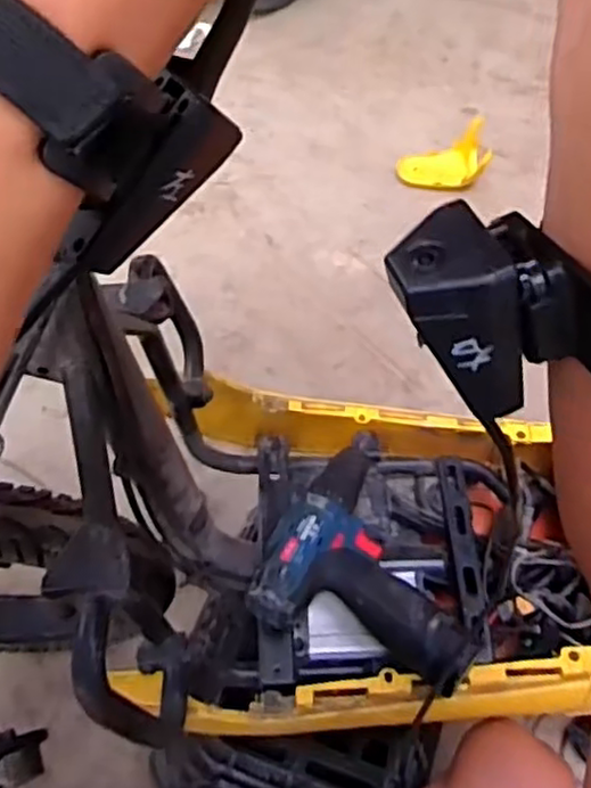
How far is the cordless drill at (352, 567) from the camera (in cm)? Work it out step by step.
Edge pixels: (330, 461), (448, 695)
Physical span ≈ 22.7 cm
Apparent span = √((448 − 330)² + (695 − 461)²) = 262 px
Focal length ≈ 770 px
Depth = focal length × physical span / apparent span = 770 × 22.7 / 262 = 66.7 cm
